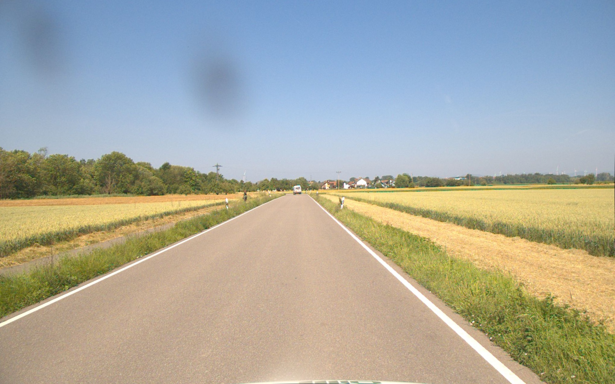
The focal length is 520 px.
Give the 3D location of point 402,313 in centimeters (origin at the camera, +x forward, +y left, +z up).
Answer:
(648, -113, -149)

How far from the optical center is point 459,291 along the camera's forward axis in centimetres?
712

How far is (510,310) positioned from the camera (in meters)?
5.47

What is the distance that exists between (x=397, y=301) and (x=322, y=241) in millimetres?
7995

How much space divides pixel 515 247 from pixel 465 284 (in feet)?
34.2

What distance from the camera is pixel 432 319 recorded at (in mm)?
6317

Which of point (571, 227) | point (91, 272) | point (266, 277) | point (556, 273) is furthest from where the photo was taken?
point (571, 227)

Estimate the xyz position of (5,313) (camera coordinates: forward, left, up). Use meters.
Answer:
(6.96, 4.14, -1.60)

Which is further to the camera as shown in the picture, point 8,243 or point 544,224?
point 544,224

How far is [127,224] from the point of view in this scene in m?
27.6

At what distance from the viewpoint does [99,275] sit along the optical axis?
33.1 feet

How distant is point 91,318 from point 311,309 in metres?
2.76

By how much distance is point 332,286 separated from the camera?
26.8ft

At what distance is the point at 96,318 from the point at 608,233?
13655mm

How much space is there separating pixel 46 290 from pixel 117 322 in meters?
2.61

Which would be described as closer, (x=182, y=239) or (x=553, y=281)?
(x=553, y=281)

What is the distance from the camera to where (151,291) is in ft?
26.9

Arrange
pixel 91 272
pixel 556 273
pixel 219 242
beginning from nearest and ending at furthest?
pixel 91 272
pixel 556 273
pixel 219 242

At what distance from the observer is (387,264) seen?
1072cm

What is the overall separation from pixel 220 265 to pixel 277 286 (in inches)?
112

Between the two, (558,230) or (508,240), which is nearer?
(558,230)

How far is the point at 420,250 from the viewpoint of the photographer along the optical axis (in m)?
11.4

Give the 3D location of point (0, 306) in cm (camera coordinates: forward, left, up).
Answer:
(709, 428, -154)
